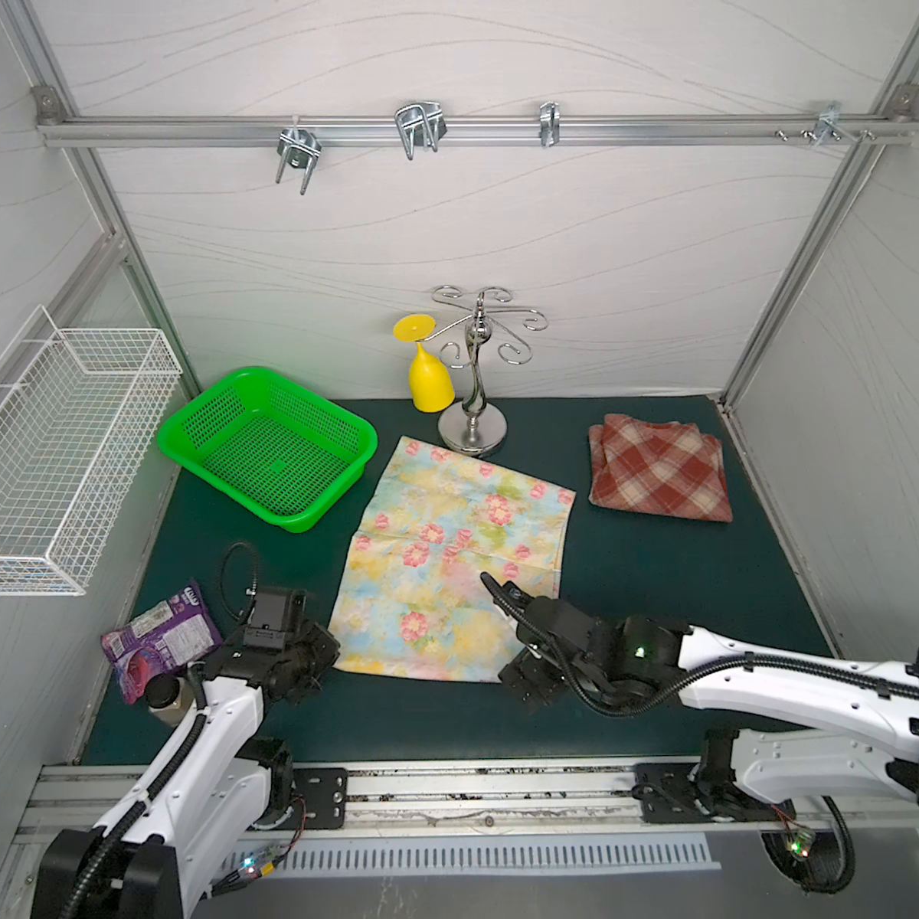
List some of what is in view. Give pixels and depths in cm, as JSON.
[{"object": "red plaid skirt", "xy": [666, 469], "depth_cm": 108.9}, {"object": "metal bracket", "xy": [828, 122], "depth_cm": 78.5}, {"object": "white vent strip", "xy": [300, 855], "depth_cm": 71.3}, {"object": "green plastic basket", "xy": [279, 446], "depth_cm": 114.7}, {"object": "yellow plastic goblet", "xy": [431, 381], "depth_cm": 103.8}, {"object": "white wire basket", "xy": [21, 491], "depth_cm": 69.4}]
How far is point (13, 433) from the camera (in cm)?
69.2
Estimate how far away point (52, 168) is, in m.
0.808
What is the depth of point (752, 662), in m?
0.495
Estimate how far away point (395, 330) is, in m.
0.978
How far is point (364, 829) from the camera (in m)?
0.735
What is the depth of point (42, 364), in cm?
74.3
